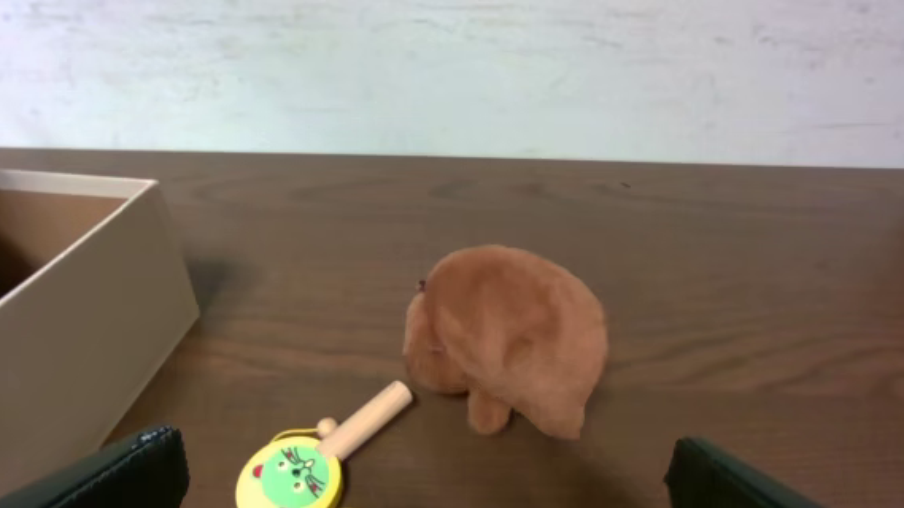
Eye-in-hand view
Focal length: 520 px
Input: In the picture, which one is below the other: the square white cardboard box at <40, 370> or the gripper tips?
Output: the gripper tips
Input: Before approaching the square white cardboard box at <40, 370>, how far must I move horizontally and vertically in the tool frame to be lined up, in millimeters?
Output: 171 mm left, 59 mm down
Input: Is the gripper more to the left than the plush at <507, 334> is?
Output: yes
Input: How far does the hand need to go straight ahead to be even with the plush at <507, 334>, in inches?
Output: 5.6 in
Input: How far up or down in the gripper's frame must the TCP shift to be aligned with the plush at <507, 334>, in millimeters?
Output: 53 mm down
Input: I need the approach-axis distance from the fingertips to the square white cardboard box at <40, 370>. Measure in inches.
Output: 4.6 in
